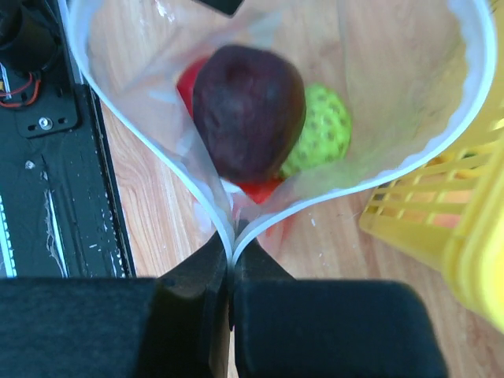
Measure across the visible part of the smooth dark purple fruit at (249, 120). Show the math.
Physical span ≈ 8.4 cm
Edge pixels: (249, 47), (249, 182)
Apparent span = 182 - 47 = 135 px
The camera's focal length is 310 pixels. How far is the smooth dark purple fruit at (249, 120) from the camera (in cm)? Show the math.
Depth = focal length × physical span / apparent span = 310 × 8.4 / 135 = 19.3 cm
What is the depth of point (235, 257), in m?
0.097
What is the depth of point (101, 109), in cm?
36.1
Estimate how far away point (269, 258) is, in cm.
9.6
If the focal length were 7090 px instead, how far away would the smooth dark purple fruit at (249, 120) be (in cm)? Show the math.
Depth = focal length × physical span / apparent span = 7090 × 8.4 / 135 = 441.2 cm
